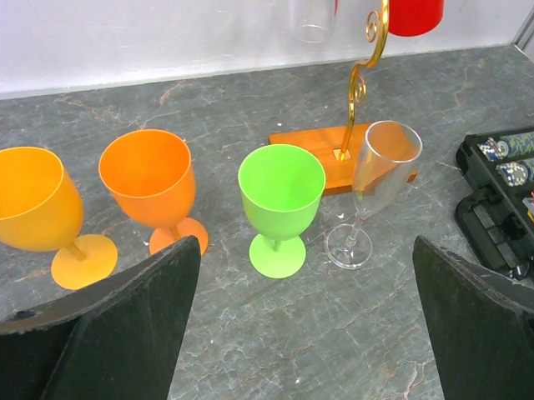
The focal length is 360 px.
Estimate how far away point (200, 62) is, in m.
0.674
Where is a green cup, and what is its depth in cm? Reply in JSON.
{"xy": [282, 172], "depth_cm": 39.2}
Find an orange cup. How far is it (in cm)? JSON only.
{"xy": [147, 175], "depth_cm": 39.4}
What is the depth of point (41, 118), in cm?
56.5
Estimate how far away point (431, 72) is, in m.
0.758
